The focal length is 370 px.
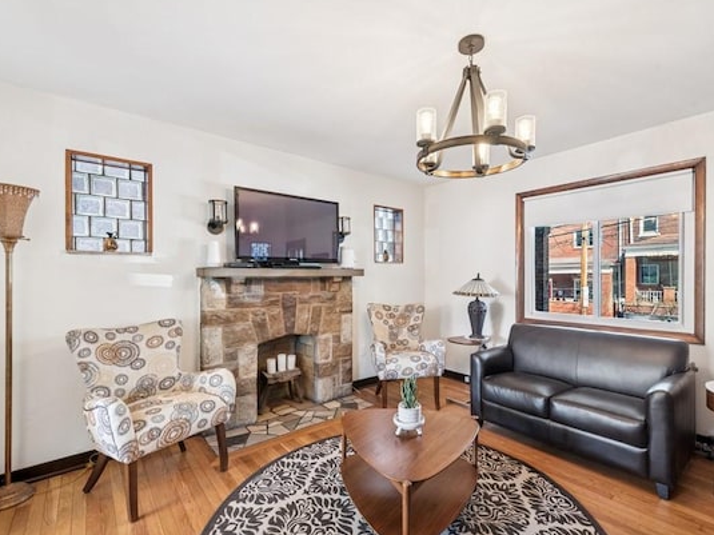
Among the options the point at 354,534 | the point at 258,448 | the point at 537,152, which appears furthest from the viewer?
the point at 537,152

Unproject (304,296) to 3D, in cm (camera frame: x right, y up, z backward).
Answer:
(-51, -29, -365)

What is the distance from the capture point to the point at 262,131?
3.16m

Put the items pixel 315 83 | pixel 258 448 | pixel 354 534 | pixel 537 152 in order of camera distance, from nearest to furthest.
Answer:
pixel 354 534
pixel 315 83
pixel 258 448
pixel 537 152

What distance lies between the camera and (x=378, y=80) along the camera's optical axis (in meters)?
2.30

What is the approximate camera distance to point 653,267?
9.73 ft

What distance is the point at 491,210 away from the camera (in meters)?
4.15

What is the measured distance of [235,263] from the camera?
3.27 m

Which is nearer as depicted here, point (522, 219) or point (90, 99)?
point (90, 99)

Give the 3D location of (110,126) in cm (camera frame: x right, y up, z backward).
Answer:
(-181, 104, -278)

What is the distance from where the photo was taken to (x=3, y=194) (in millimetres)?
2164

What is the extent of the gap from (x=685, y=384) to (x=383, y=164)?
3172mm

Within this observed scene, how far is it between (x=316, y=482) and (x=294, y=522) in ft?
1.17

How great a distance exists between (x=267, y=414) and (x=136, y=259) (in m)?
1.76

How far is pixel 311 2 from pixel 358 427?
2.23 metres

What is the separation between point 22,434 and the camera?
8.07ft

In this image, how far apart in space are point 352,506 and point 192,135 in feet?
9.90

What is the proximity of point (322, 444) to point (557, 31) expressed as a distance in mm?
3038

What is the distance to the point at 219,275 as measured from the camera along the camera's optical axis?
300 cm

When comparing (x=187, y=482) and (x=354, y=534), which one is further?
(x=187, y=482)

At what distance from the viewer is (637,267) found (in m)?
3.06

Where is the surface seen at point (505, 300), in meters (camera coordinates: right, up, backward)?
(1.65, -0.37, -3.99)

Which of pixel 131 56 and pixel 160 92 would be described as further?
pixel 160 92
